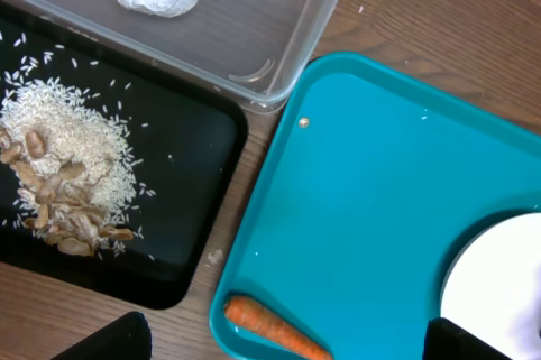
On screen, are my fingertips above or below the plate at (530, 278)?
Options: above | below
below
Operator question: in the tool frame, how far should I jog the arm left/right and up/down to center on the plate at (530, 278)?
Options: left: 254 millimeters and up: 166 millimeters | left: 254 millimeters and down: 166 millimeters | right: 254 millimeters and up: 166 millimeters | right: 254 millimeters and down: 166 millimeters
right: 254 millimeters and down: 166 millimeters
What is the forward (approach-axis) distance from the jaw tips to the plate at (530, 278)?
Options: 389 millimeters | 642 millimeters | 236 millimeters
236 millimeters
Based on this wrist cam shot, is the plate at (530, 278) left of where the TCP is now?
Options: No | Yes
No
